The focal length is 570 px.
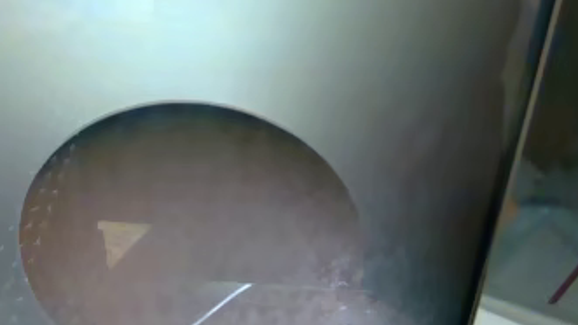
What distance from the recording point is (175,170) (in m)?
0.076

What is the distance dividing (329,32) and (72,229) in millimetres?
44

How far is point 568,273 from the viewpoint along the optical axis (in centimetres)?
274.9

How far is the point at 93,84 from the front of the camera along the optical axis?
69 millimetres

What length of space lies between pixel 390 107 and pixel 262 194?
21 millimetres

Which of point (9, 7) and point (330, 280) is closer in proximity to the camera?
point (9, 7)

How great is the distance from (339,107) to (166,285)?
0.118ft

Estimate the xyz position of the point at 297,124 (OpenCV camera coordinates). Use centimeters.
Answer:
(0.1, -0.5, 7.5)

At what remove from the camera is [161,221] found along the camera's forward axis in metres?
0.079

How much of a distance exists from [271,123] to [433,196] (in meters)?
0.025

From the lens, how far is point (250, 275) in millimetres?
84

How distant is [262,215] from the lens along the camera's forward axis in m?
0.080

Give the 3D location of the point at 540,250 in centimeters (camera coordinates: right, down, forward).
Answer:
(121.0, 43.2, 294.0)

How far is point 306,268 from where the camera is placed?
84mm

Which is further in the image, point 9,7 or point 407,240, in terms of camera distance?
point 407,240

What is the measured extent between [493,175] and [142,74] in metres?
0.049

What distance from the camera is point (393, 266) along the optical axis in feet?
0.281

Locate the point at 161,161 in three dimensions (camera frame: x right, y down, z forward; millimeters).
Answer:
(-17, 0, 75)

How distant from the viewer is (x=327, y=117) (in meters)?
0.076

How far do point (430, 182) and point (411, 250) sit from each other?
1.1cm
